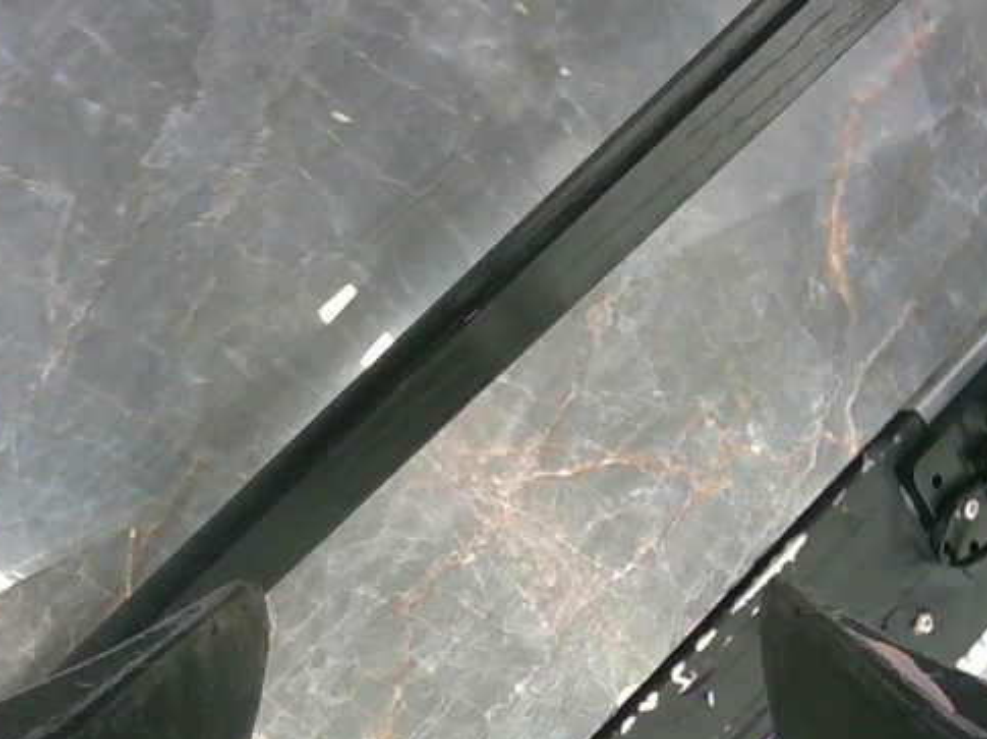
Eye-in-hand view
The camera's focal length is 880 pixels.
Determine the axial distance between the fingertips and the thin black strip seen at (784, 39). [inches]
About 10.3 inches.
Looking at the gripper, is the thin black strip seen at (784, 39) off to its left or its right?
Right.
